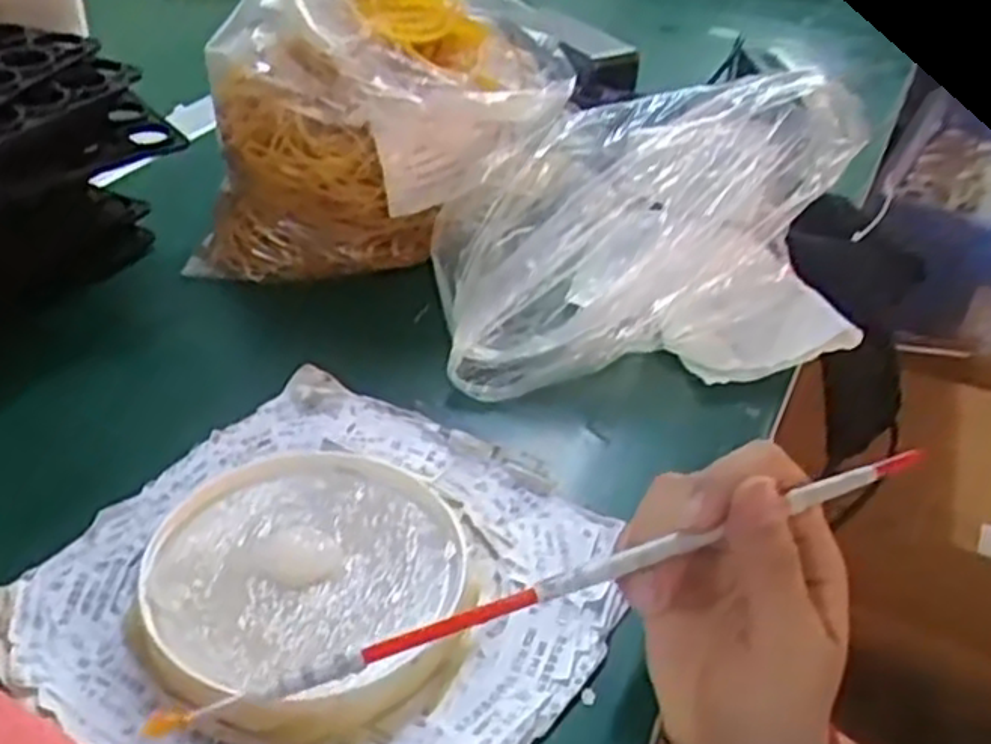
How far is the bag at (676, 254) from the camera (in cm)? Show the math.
Edge pixels: (447, 327), (858, 330)
True size parallel to the image plane: about 21.7 cm
Apparent size = sqrt((858 - 447)^2 + (330 - 327)^2) = 411 px
Focal length: about 970 px
Depth = focal length * true size / apparent size = 970 * 21.7 / 411 = 51.2 cm
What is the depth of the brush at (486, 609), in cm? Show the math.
Edge pixels: (142, 732), (913, 462)
True size parallel to the image plane: about 24.9 cm
Apparent size = sqrt((913 - 142)^2 + (732 - 462)^2) = 817 px
Depth = focal length * true size / apparent size = 970 * 24.9 / 817 = 29.6 cm
